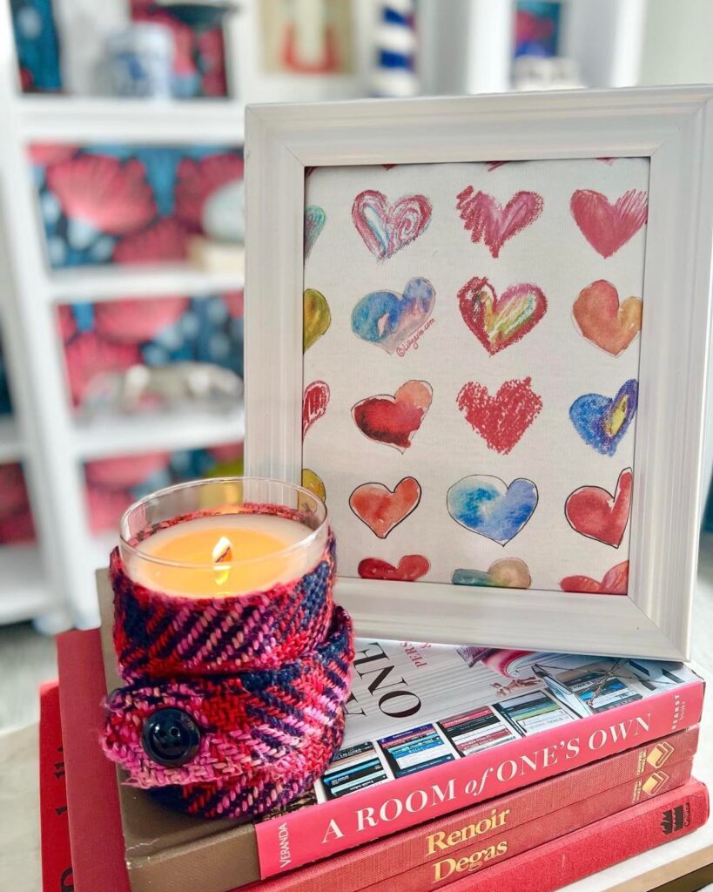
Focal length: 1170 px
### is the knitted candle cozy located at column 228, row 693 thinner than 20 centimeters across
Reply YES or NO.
YES

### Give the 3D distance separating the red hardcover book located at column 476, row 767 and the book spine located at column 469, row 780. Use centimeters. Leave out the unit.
0.7

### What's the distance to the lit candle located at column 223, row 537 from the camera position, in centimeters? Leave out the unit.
54.0

